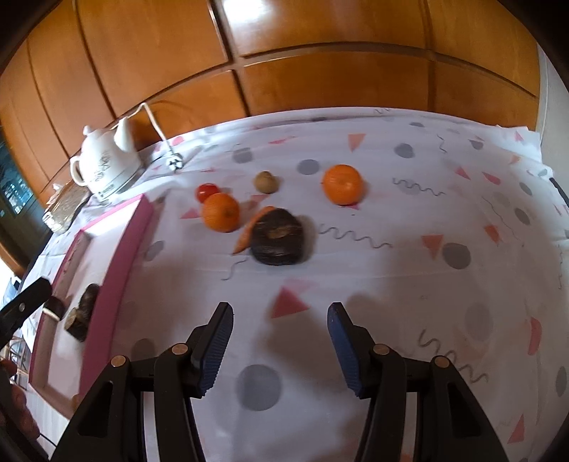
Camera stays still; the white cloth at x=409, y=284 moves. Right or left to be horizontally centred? left
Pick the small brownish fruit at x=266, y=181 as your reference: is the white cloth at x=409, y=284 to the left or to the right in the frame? right
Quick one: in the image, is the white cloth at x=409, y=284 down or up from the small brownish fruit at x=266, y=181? down
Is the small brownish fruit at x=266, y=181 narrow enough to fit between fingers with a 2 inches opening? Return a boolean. true
